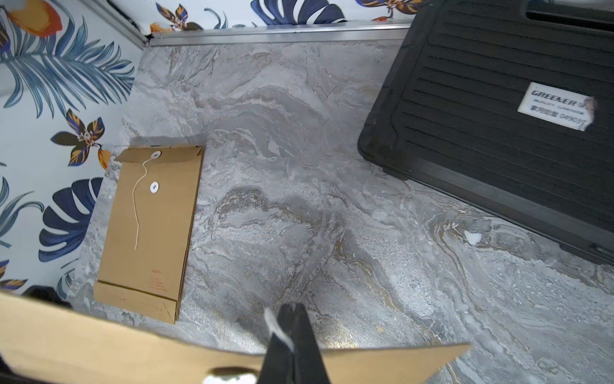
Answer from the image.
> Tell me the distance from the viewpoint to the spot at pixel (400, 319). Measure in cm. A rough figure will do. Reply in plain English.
In this image, the depth of the spot at pixel (400, 319) is roughly 37 cm.
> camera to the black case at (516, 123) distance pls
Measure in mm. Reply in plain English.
Seen from the camera, the black case at (516, 123) lies at a depth of 312 mm.
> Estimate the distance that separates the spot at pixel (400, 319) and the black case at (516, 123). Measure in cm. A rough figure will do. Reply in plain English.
The spot at pixel (400, 319) and the black case at (516, 123) are 30 cm apart.
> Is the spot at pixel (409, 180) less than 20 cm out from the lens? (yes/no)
No
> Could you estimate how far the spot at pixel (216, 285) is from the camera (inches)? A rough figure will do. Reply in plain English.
The depth of the spot at pixel (216, 285) is 18 in.
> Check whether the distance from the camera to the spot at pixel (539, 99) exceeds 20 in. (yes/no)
No
